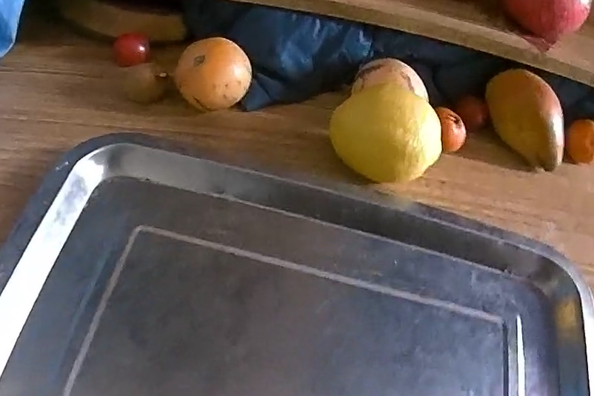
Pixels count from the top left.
(1) Which direction should the yellow lemon be nudged, left or right, to bring it sideways toward the brown pear in the picture?
1: left
2: right
Solution: 2
(2) After a horizontal flip of the picture, which one should I tell a viewer is the leftmost, the yellow lemon or the round orange fruit at pixel (212, 73)?
1: the round orange fruit
2: the yellow lemon
Solution: 2
(3) Tallying items from right to left across the image, does the round orange fruit at pixel (212, 73) get tallied before the brown pear?
1: yes
2: no
Solution: 2
